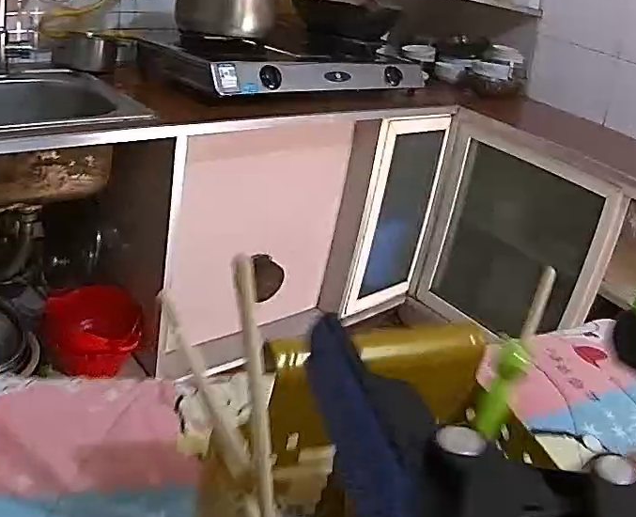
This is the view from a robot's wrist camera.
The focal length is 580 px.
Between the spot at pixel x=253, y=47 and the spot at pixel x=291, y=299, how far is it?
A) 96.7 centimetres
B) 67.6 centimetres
B) 67.6 centimetres

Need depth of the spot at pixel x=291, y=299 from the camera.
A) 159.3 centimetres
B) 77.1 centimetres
A) 159.3 centimetres

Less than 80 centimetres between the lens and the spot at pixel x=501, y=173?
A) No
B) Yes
A) No

